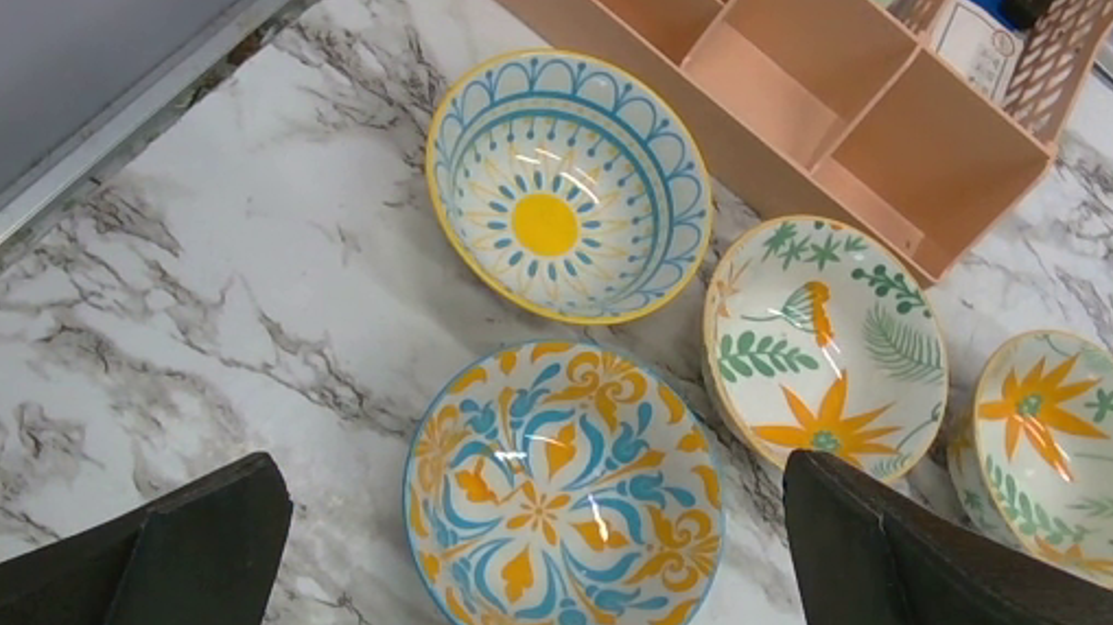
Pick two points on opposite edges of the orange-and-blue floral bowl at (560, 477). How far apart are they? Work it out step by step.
Real span: about 11.9 cm
Edge pixels: (405, 509), (720, 509)
Span in pixels = 720 - 405 = 315 px
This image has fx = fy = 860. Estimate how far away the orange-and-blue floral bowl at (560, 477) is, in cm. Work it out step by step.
Distance = focal length * real span / span in pixels = 860 * 11.9 / 315 = 32.5 cm
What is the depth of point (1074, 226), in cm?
52.0
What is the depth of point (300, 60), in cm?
38.5
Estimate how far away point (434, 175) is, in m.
0.327
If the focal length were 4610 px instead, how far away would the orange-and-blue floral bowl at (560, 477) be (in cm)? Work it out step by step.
Distance = focal length * real span / span in pixels = 4610 * 11.9 / 315 = 174.2 cm
